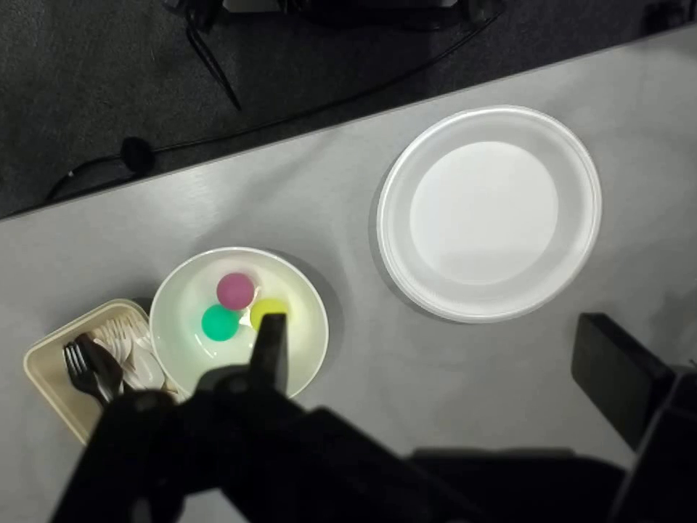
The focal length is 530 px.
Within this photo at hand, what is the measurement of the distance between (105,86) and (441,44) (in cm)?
80.2

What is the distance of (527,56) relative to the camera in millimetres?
1246

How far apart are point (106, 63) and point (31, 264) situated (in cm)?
85.7

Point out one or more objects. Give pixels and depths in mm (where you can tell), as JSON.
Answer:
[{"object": "yellow ball", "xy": [268, 309]}, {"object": "pink ball", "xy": [236, 291], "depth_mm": 540}]

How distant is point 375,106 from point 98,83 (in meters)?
0.67

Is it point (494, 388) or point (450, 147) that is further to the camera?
point (494, 388)

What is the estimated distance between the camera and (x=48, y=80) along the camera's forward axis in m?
1.25

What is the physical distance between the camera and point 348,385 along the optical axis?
2.053 ft

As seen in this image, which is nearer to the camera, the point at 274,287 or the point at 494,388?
the point at 274,287

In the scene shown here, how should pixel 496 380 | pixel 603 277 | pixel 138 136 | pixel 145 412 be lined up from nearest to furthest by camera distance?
pixel 145 412
pixel 603 277
pixel 496 380
pixel 138 136

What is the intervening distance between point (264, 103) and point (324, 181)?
79.0cm

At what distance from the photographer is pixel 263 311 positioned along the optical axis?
55.9 cm

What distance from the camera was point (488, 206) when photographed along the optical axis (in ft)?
1.85

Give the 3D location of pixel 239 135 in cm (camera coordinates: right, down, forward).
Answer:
(-26.8, -30.9, 129.4)

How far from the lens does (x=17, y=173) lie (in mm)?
1315

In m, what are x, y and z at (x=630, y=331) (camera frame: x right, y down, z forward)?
(0.313, 0.078, 0.608)

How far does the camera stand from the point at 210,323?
1.810 ft

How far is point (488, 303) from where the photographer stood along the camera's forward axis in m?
0.58
